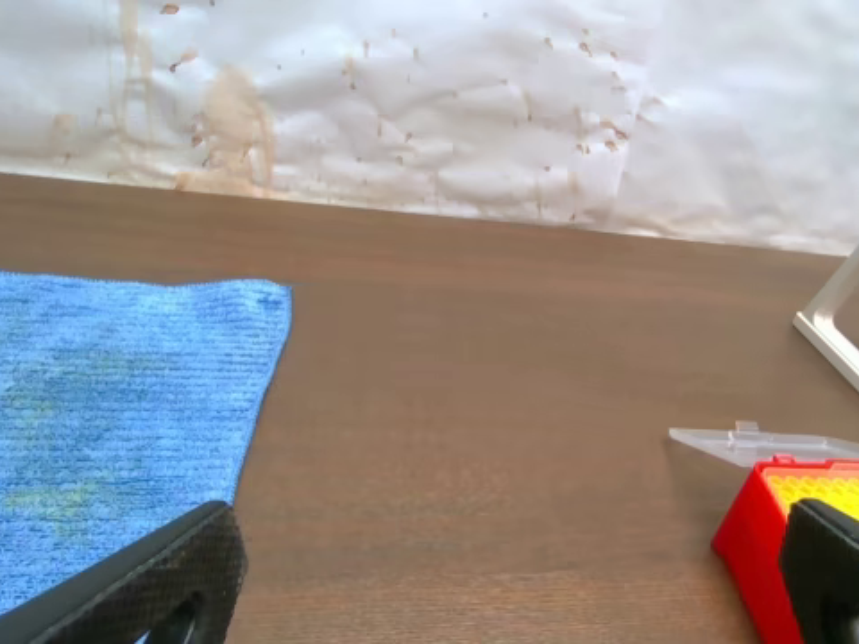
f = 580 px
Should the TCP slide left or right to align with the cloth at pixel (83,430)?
left
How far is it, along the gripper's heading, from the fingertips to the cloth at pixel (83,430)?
6.2 inches
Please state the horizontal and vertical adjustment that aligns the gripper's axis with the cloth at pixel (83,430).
left: 8.9 inches and down: 4.3 inches
